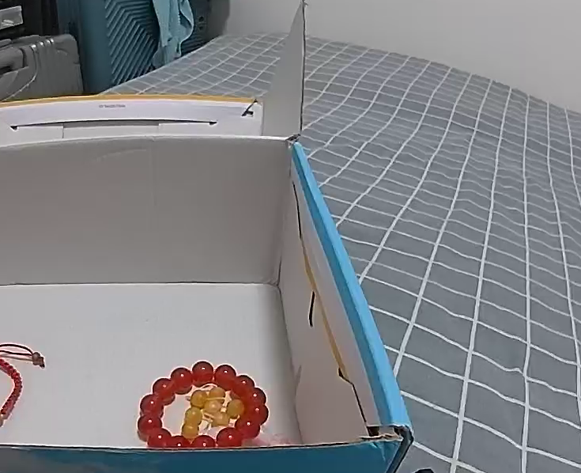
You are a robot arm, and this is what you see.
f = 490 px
[INFO] measured depth of the bedspread @ (552, 317): 39.4 centimeters.
[INFO] more distant: the point at (567, 243) or the point at (331, 87): The point at (331, 87).
[INFO] depth of the point at (213, 372): 28.2 centimeters.
[INFO] the point at (255, 456) depth: 12.6 centimeters.
[INFO] depth at the point at (88, 156): 30.0 centimeters.
[INFO] camera-to-point at (116, 377) distance: 27.8 centimeters.
[INFO] camera depth of the point at (462, 288): 41.2 centimeters.
